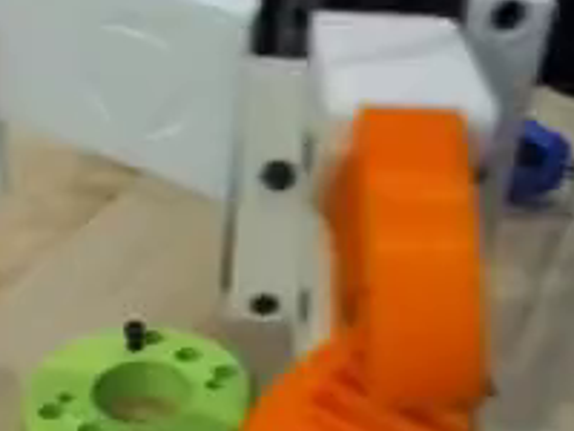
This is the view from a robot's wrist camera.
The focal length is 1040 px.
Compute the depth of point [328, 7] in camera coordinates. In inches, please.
9.5 in

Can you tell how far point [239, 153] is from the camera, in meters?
0.251 m

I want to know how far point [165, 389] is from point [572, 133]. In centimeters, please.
36.3 cm

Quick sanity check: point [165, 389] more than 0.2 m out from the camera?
yes

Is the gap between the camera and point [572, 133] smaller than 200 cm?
yes

